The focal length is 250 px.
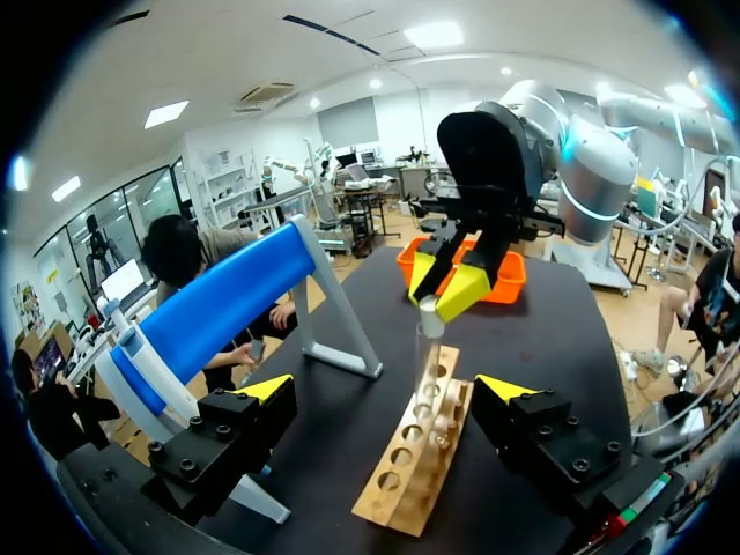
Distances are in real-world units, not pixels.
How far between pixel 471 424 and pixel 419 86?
560.6 cm

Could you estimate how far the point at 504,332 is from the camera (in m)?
0.434

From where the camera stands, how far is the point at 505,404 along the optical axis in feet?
0.226

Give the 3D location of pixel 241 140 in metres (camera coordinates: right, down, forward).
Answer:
(-2.777, -2.936, 3.610)

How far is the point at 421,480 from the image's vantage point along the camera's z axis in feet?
0.743

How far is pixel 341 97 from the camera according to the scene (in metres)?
4.071

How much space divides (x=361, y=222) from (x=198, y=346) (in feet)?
9.008

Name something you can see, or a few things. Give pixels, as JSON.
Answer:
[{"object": "test tube", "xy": [429, 348]}, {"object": "rack", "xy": [412, 474]}]

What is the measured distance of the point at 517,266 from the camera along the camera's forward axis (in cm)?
54.4

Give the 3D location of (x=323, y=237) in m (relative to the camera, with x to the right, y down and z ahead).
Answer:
(-0.673, -0.591, 2.739)

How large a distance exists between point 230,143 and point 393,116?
348.2 cm

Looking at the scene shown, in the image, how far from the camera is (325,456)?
0.921 feet

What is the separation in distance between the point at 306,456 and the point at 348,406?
106mm

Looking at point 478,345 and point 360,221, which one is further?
point 360,221

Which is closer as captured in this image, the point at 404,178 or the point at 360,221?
the point at 360,221

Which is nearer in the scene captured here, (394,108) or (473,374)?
(473,374)

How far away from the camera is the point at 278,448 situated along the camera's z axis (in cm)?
29.0

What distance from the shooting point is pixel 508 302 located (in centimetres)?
50.2
